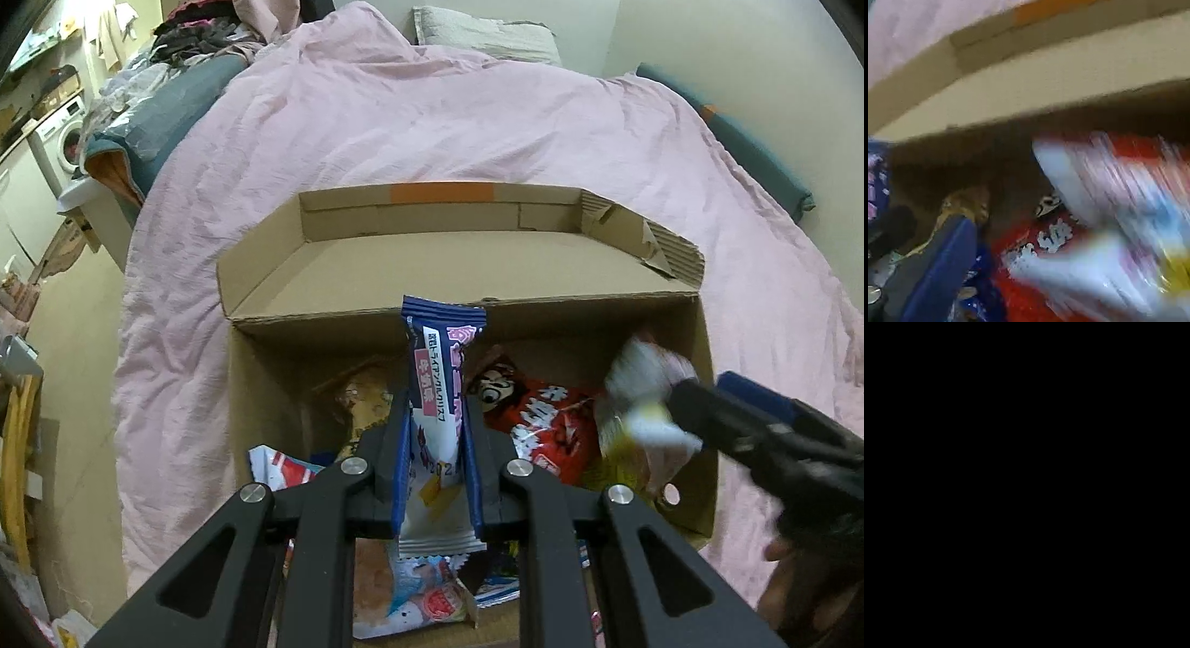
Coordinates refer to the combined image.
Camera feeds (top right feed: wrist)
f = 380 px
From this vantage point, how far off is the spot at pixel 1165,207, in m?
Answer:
0.147
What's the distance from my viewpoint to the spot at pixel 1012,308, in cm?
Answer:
19.5
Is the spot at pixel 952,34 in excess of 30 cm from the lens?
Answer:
yes
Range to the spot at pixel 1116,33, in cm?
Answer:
27.4
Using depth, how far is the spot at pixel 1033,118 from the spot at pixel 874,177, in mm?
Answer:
86
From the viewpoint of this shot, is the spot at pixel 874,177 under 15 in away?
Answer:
yes
